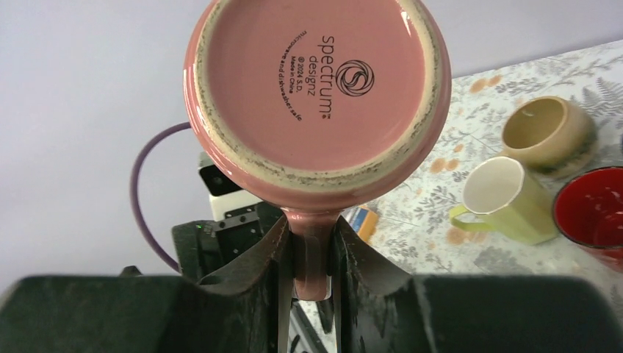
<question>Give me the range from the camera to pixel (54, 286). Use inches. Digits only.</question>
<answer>1.3</answer>
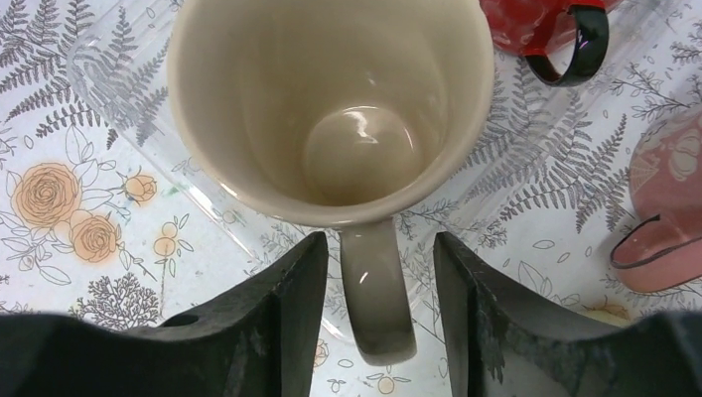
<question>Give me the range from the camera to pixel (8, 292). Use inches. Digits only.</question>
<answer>10.4</answer>
